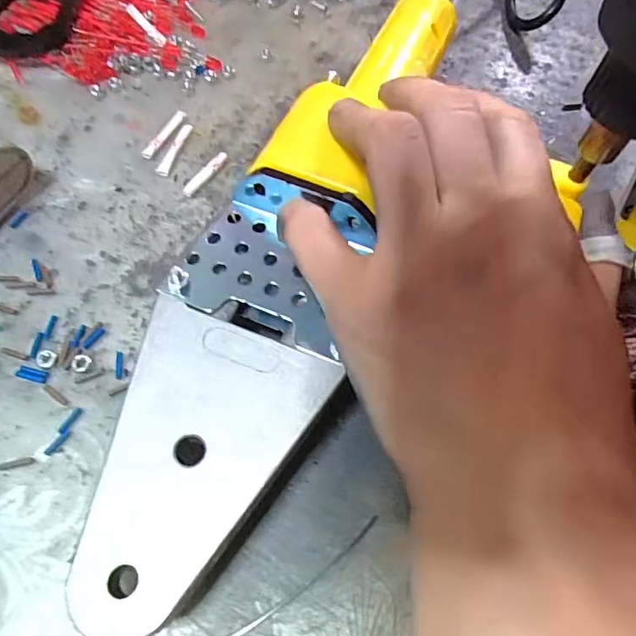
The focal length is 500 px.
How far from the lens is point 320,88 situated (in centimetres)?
18.8

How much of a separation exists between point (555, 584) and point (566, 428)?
0.035m

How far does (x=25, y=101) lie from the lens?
0.246 metres

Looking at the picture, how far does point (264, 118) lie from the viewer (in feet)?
0.827

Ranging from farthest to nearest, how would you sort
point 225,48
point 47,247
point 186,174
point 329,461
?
point 225,48 → point 186,174 → point 47,247 → point 329,461

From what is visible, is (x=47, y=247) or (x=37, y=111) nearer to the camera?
(x=47, y=247)

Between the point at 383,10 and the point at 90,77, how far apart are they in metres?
0.170

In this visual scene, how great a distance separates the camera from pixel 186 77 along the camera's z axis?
259 millimetres

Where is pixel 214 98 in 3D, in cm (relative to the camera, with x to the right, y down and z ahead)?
(-5.3, -11.2, 25.5)

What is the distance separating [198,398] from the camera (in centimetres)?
15.1

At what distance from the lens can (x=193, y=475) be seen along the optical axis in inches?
5.54

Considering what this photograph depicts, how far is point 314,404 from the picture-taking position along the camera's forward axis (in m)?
0.150

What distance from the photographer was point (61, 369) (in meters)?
0.181

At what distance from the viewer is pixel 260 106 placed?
255 mm

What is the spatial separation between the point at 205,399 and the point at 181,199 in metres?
0.109

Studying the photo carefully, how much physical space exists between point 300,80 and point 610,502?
0.784 feet

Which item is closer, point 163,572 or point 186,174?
point 163,572

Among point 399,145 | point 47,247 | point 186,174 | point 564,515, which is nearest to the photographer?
point 564,515

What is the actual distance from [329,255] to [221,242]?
5.3 centimetres

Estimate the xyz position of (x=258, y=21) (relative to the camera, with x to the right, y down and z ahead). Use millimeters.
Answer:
(-34, -168, 287)

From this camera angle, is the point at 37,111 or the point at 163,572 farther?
the point at 37,111

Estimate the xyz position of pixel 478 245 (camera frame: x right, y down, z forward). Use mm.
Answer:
(42, -19, 132)

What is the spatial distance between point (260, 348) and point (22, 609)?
106 mm
